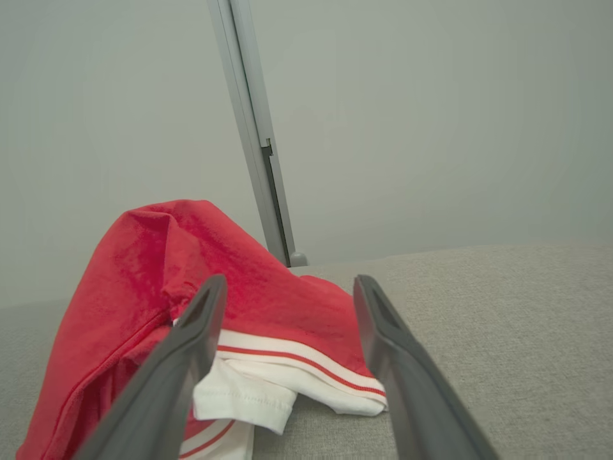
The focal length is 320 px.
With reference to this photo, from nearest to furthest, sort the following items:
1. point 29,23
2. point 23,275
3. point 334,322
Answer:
point 334,322
point 29,23
point 23,275

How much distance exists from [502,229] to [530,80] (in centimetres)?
27.9

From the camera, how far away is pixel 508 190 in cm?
65.3

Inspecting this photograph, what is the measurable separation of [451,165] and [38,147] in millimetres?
880

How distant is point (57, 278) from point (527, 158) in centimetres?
113.0

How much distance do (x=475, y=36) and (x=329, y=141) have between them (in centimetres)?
29.2

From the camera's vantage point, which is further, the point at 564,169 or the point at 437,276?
the point at 564,169

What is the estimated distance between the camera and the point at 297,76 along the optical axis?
23.75 inches

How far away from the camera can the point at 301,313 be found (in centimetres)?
21.5

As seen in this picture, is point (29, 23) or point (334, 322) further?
point (29, 23)

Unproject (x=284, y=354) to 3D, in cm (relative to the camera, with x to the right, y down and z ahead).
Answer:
(-1.4, 8.1, 19.7)

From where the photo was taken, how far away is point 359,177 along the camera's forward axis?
66.3cm

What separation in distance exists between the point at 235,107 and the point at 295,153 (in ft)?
0.480

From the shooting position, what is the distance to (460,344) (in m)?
0.239

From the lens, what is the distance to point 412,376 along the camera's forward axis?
6.8 cm

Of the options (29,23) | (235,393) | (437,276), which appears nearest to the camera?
(235,393)

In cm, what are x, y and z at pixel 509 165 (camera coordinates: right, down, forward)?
(39.0, -12.2, 63.6)

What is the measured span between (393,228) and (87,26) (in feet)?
2.366

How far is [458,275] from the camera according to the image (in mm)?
338

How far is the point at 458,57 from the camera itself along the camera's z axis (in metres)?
0.577

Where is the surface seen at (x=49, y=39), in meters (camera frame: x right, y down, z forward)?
(-0.499, -0.373, 0.588)

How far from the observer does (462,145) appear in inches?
24.74
